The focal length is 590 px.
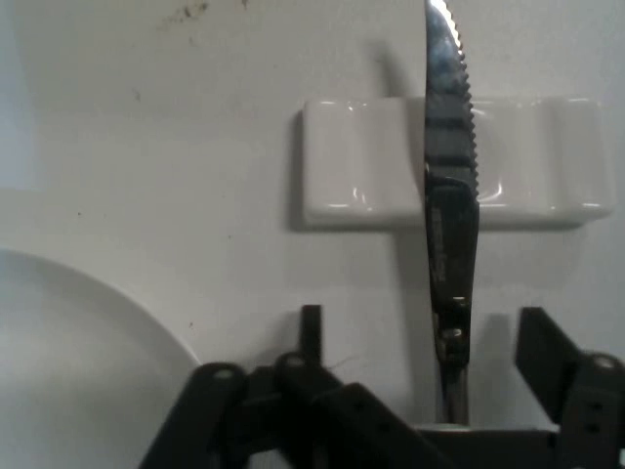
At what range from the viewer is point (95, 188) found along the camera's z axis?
20.9cm

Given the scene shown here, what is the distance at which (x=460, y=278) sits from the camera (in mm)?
199

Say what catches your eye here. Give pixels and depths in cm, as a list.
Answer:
- table knife (449,196): 19.3 cm
- white plate (78,342): 19.5 cm

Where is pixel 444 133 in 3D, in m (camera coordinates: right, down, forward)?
(0.043, -0.033, 0.192)

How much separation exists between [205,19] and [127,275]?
97mm

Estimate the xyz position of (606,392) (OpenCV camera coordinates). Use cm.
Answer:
(6.1, 3.3, 12.4)

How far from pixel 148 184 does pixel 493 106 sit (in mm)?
123

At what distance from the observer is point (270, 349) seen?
20.7 centimetres

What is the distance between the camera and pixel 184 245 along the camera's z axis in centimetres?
20.9

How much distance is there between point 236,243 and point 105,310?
49 millimetres

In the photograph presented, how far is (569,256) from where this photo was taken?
0.22 meters

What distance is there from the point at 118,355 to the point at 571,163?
0.16m

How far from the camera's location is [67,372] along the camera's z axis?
196mm

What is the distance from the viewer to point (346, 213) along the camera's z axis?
0.639 ft

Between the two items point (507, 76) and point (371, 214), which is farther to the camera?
point (507, 76)

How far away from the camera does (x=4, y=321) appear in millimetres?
195
